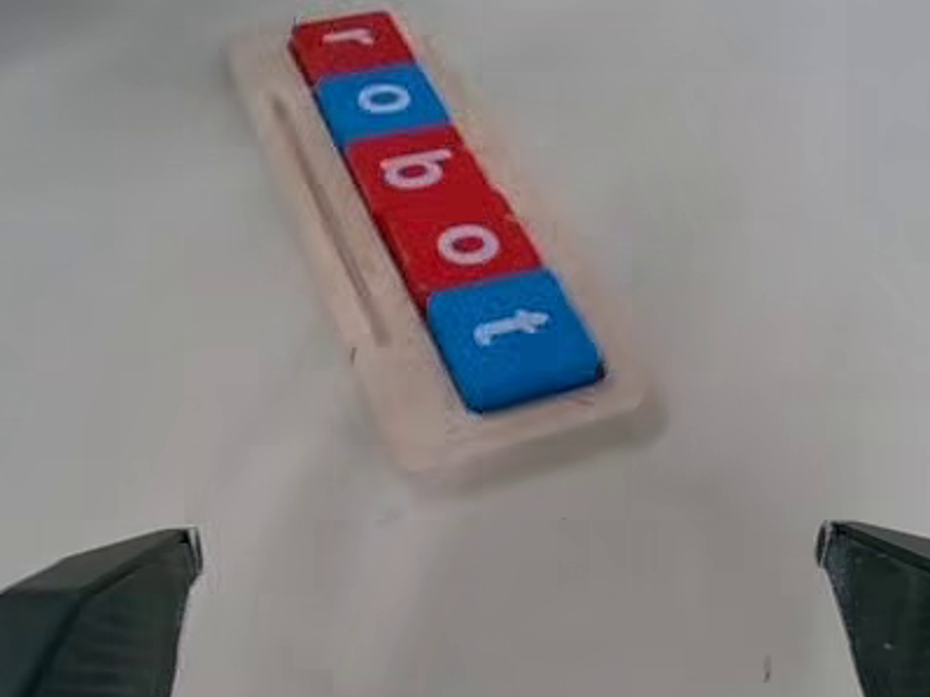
- To get the pale wooden tray at (444, 441) to the red block at (360, 40), which way does it have to go in the frame: down or up?
[A] up
[B] down
- [A] up
- If you start at the red block at (360, 40) and move toward the blue tile in the picture, do you go down or up?
[A] down
[B] up
- [A] down
- Which 3D move takes the pale wooden tray at (444, 441) to the blue block at (392, 99), stated as camera left/right, up/down and forward/back distances?
[A] left 1.5 cm, down 9.4 cm, forward 5.8 cm
[B] left 1.5 cm, up 9.4 cm, forward 5.8 cm
- [B] left 1.5 cm, up 9.4 cm, forward 5.8 cm
- With the blue tile as reference, choose right or left: where is the red block at (360, 40) in the image?
[A] left
[B] right
- [A] left
- Is the blue tile too big across to fit between gripper fingers set to 6.8 cm?
[A] Yes
[B] No
- [B] No
